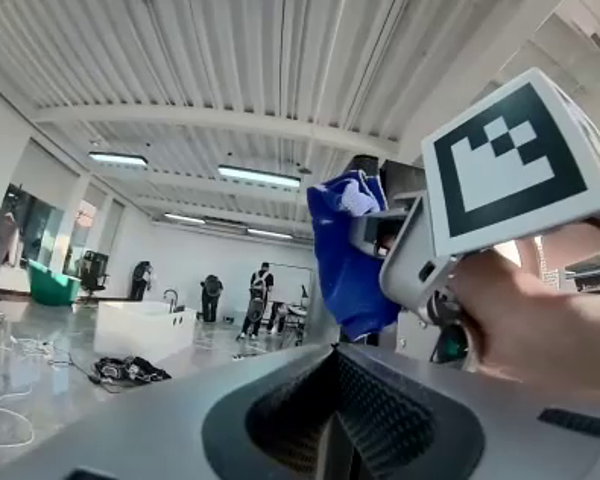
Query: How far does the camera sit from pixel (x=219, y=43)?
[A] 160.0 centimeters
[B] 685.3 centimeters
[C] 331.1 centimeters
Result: A
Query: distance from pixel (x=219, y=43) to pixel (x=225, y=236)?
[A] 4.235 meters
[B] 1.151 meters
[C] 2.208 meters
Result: A
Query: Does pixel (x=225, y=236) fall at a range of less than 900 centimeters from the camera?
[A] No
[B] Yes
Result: B
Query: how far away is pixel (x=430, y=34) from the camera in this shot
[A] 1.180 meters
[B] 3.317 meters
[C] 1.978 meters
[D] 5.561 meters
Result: A
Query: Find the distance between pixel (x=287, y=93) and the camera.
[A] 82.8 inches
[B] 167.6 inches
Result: A
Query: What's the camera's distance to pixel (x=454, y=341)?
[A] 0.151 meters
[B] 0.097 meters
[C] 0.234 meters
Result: B
